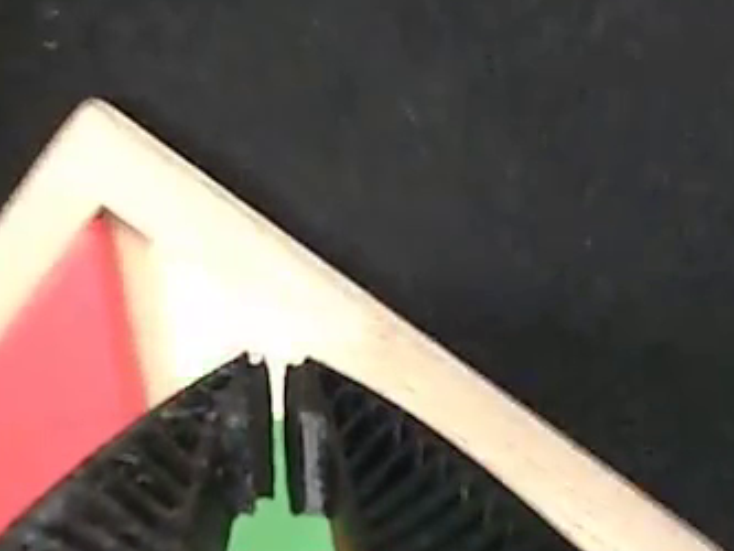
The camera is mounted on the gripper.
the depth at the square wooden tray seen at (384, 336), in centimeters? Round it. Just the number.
15
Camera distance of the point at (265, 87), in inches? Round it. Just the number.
6
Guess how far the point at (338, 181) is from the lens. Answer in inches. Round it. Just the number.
6
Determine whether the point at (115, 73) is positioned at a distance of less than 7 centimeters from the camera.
no
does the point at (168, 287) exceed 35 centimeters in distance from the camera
no
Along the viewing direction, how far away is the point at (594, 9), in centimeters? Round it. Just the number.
14
